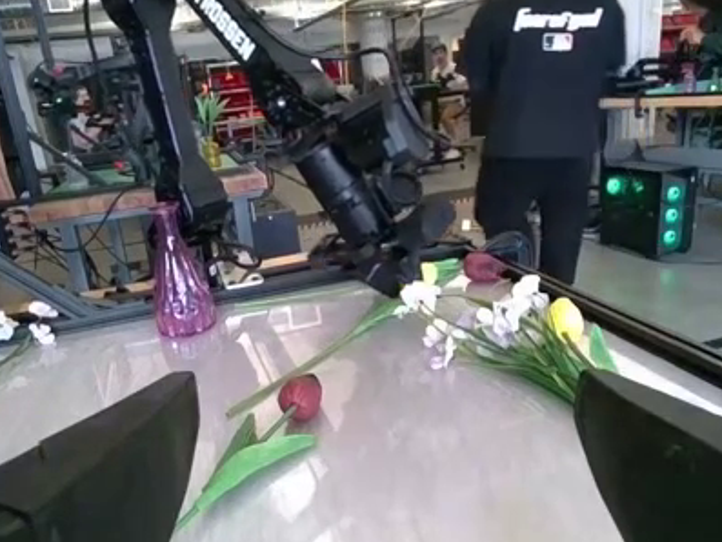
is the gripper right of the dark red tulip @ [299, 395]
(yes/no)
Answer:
yes
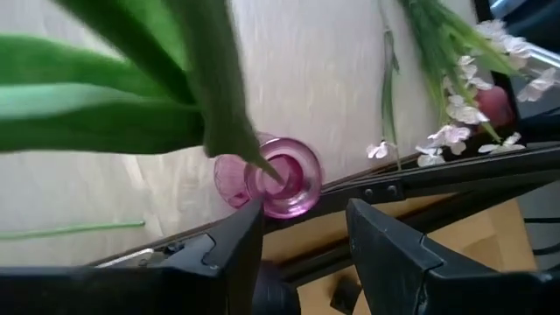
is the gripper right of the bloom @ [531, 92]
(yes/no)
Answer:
no
